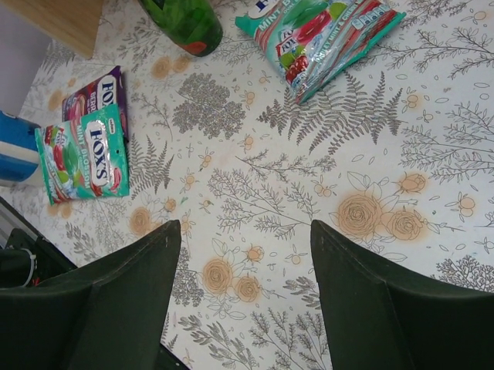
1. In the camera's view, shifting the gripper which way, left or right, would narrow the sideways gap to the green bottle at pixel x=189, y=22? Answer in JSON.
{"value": "left"}
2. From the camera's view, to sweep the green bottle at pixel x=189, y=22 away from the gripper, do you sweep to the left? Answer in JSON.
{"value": "yes"}
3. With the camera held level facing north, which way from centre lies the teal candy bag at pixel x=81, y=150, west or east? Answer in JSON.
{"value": "west"}
